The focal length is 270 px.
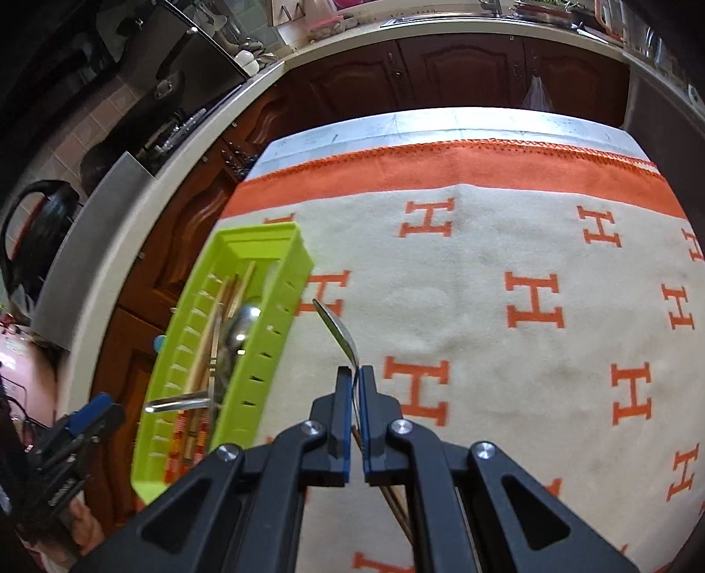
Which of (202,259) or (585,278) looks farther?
(202,259)

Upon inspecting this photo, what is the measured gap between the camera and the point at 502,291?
17.8 centimetres

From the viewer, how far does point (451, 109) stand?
1.073 ft

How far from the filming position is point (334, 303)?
223mm

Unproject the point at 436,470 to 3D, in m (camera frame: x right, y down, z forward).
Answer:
(0.022, 0.047, 0.056)

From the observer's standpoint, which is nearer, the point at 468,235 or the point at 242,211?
the point at 468,235

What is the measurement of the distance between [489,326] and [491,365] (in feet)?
0.092

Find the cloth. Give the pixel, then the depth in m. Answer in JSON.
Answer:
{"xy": [507, 264], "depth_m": 0.186}

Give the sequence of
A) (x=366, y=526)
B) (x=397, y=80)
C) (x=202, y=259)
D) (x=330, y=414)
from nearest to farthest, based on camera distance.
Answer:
(x=330, y=414)
(x=366, y=526)
(x=202, y=259)
(x=397, y=80)

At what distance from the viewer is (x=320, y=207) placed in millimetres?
290

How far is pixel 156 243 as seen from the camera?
377mm

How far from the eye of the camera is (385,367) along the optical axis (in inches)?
7.18

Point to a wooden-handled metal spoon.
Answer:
[337,328]

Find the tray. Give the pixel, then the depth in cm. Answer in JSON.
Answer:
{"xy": [264, 353], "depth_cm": 19.6}

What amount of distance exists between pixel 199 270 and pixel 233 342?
0.292ft

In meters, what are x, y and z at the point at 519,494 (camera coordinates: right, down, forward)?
(0.044, 0.053, 0.044)

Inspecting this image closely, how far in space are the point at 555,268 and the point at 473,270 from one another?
7.1 centimetres

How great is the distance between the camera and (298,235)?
8.57 inches

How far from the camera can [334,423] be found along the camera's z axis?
8.0 centimetres

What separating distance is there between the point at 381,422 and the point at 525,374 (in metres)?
0.124
